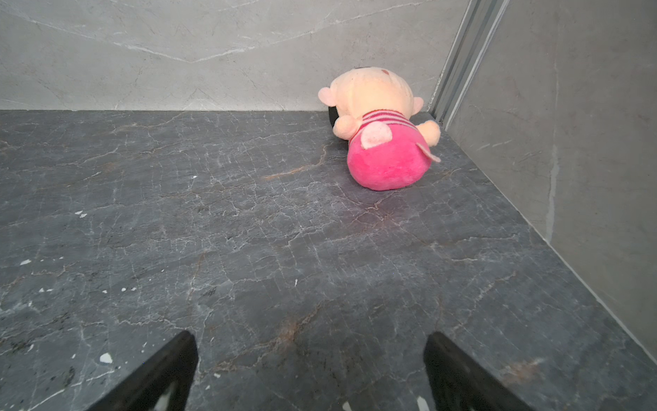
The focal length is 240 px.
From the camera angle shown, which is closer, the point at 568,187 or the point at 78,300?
the point at 78,300

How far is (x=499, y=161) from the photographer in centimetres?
36.9

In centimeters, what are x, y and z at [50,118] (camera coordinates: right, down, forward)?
(-40.9, -12.0, 32.2)

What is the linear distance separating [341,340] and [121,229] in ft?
0.726

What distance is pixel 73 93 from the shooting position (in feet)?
1.152

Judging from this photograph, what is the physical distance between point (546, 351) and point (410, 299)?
0.098 meters

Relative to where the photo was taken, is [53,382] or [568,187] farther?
[568,187]

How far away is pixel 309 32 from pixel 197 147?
0.781 ft

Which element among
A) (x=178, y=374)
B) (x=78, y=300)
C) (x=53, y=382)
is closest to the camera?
(x=178, y=374)

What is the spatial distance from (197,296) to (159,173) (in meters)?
0.165

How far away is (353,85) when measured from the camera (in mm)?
288

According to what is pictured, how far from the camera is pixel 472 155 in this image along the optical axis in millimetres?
410

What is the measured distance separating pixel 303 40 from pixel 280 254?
1.063ft

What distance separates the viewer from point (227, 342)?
16.2 cm

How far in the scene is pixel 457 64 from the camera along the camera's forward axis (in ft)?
1.370

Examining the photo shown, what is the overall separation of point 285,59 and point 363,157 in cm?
24.6

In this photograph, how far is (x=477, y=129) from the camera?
0.401m

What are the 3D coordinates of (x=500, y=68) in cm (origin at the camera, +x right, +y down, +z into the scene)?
(25.1, -18.7, 36.3)

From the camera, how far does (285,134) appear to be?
34.5cm

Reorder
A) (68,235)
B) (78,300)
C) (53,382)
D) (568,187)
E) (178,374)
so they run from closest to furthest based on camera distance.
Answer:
(178,374), (53,382), (78,300), (68,235), (568,187)

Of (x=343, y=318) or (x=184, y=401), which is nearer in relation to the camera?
(x=184, y=401)

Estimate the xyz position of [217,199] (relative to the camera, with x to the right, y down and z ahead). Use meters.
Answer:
(-0.121, -0.006, 0.249)

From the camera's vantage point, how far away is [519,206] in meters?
0.342
